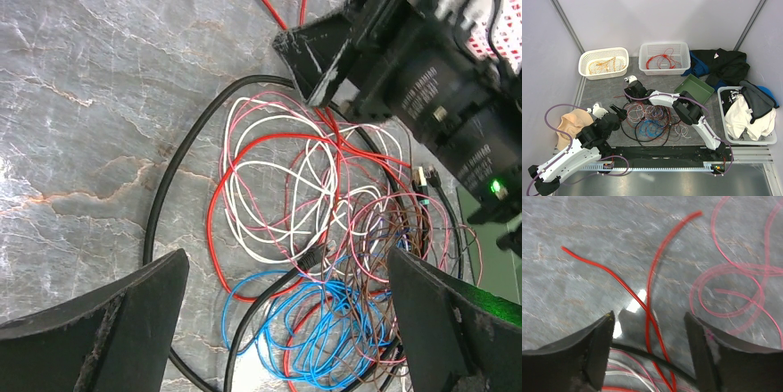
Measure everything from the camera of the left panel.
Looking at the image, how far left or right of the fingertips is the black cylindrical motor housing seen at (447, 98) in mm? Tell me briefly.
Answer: Best guess: 94 mm to the right.
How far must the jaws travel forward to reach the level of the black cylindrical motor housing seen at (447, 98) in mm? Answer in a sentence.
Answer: It's 102 mm.
